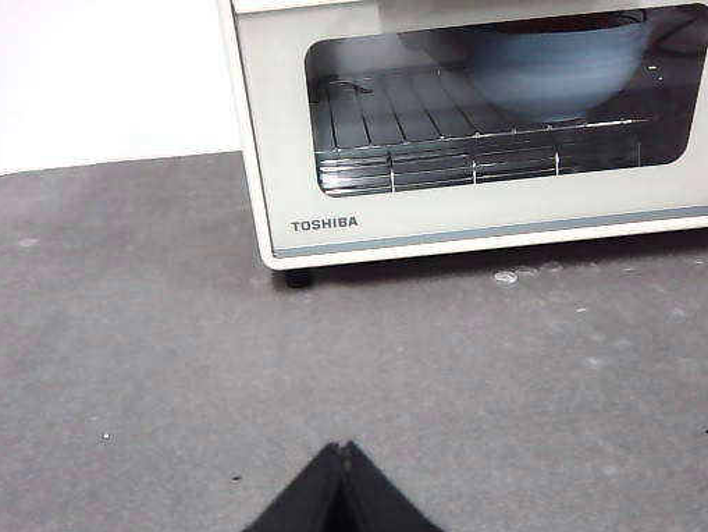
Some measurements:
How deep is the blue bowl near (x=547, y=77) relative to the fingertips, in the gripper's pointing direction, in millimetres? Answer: 278 mm
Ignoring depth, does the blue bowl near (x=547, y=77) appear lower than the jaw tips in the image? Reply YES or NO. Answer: NO
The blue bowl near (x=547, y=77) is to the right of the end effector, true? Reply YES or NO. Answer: YES
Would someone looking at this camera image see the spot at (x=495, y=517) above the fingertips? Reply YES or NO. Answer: NO
